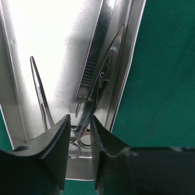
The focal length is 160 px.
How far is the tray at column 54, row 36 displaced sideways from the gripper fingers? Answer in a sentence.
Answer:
It's 0.018 meters left.
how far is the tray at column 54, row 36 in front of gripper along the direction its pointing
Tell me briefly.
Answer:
The tray at column 54, row 36: 0.027 meters.
